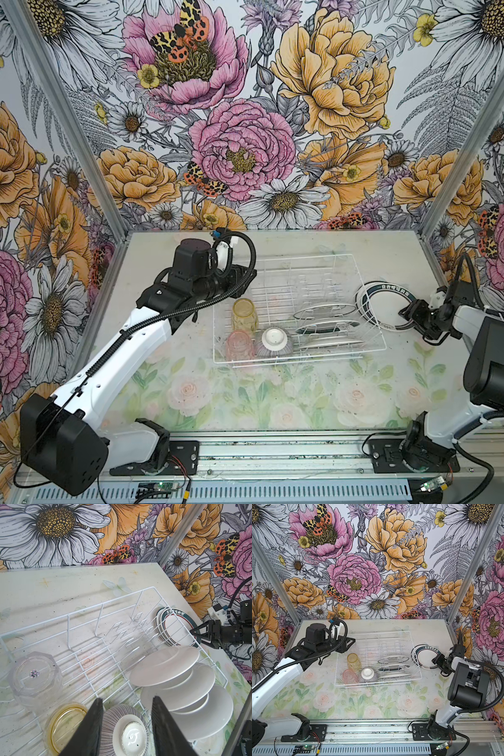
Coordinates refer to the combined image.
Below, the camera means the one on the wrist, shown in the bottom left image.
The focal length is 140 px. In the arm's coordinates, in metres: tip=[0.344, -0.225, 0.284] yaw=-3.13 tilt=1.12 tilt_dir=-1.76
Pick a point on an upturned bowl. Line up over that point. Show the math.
Upturned bowl: pixel (132, 737)
Spot straight below the gripper: (78, 725)
Error right in the picture ~ 0.089 m
Error up in the picture ~ -0.019 m
Picture right, in the arm's axes = (cos(yaw), sin(yaw)) = (cos(-3.13), sin(-3.13)) = (-1.000, -0.012)
Picture up, in the arm's axes = (-sin(yaw), cos(yaw)) = (0.012, -1.000)
Move = error right * picture right + error up * picture up = 0.089 * (-1.000, -0.012) + (-0.019) * (0.012, -1.000) = (-0.089, 0.018) m
New position = tip + move = (0.344, -0.225) + (-0.089, 0.018) = (0.255, -0.207) m
Distance to move = sqrt((-0.089)**2 + 0.018**2) = 0.091 m
Already lined up (within 0.02 m)? 0.091 >= 0.02, so no
